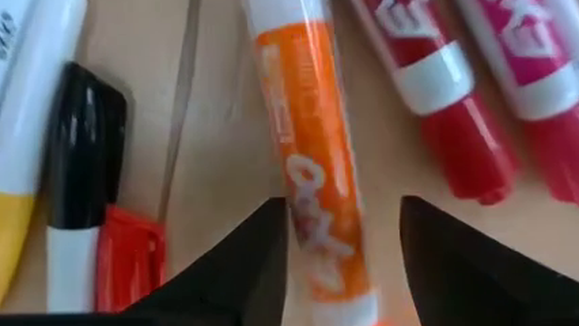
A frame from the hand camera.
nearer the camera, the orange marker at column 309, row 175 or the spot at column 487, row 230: The orange marker at column 309, row 175.
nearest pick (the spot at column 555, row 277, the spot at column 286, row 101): The spot at column 555, row 277.
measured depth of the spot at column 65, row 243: 0.107 m.
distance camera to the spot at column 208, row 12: 0.110 m.
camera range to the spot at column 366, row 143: 0.117 m.
